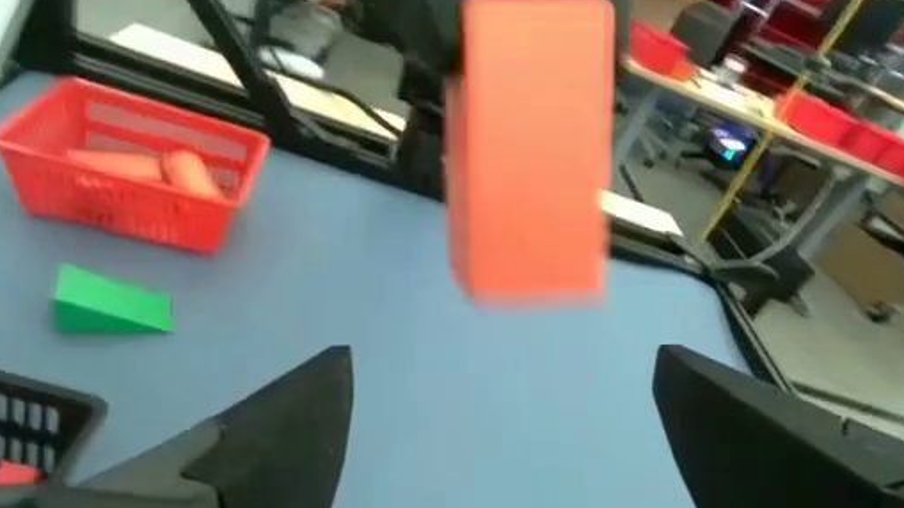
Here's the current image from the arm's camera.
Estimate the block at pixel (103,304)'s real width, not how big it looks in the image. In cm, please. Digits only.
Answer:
3.2
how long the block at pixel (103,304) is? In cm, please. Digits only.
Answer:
6.4
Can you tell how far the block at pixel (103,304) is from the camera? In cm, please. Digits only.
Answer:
32.5
